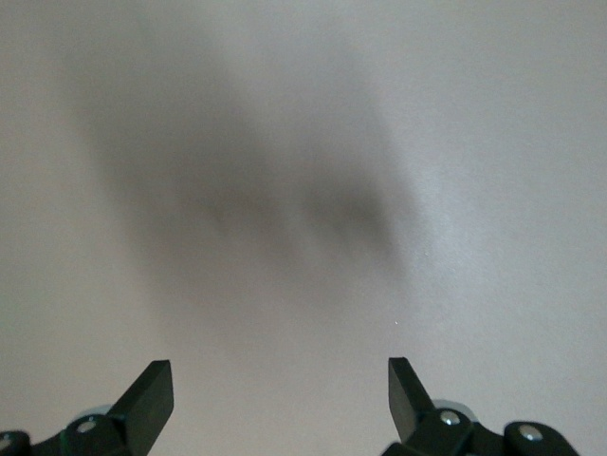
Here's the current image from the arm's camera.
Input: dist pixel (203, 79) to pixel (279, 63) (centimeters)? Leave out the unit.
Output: 6.7
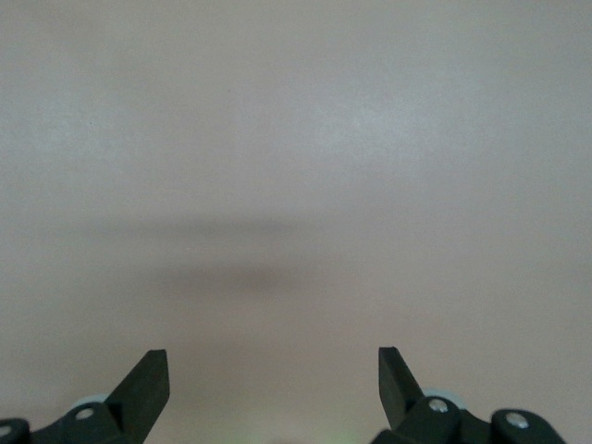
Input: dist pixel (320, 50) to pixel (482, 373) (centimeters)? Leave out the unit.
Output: 62.5
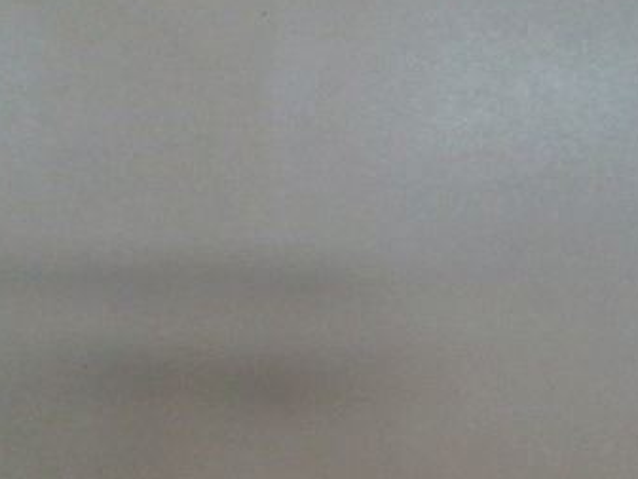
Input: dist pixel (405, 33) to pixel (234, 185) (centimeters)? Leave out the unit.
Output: 18.3
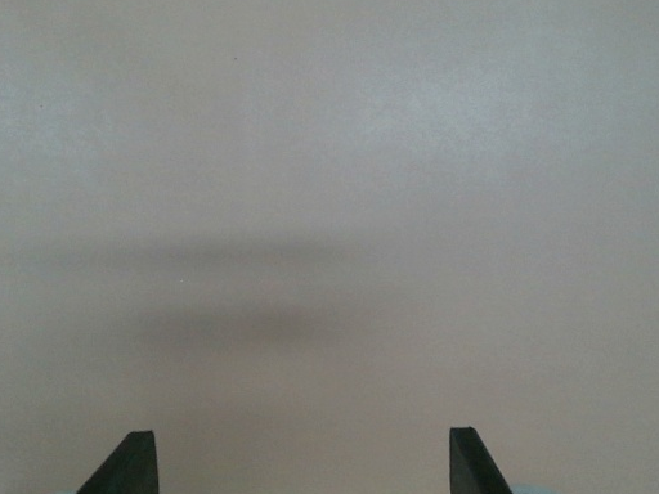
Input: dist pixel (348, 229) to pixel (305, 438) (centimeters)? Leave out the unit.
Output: 28.0
